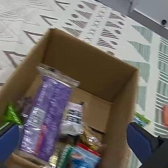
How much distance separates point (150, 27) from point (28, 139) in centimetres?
150.8

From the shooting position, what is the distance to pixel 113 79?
33.1 centimetres

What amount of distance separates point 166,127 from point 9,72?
32.5cm

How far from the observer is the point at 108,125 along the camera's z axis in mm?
329

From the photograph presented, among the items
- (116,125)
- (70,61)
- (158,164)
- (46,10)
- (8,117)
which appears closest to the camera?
(158,164)

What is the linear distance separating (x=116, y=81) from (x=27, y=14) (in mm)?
272

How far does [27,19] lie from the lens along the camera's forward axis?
443mm

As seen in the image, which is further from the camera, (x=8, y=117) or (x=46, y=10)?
(x=46, y=10)

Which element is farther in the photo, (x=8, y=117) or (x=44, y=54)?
(x=44, y=54)

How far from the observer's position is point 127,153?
213mm

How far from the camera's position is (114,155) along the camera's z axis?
237mm

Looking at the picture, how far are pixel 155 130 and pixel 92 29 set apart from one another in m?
0.285

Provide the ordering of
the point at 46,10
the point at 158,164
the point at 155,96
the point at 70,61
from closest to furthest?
the point at 158,164 < the point at 70,61 < the point at 155,96 < the point at 46,10

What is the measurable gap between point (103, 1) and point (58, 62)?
4.470ft

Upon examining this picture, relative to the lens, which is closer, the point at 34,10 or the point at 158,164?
the point at 158,164

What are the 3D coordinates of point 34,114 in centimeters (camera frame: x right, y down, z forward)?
(-5.7, 3.6, 23.4)

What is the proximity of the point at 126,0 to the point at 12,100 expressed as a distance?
1.669 meters

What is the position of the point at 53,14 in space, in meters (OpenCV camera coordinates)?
(-0.076, -0.173, 0.494)

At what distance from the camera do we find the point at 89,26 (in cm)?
51.3

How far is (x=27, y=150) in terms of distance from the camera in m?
0.214

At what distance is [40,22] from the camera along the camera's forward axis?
45.8 centimetres

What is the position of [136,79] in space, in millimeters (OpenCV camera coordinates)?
(76, -6, 292)

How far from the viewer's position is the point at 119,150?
0.234 m
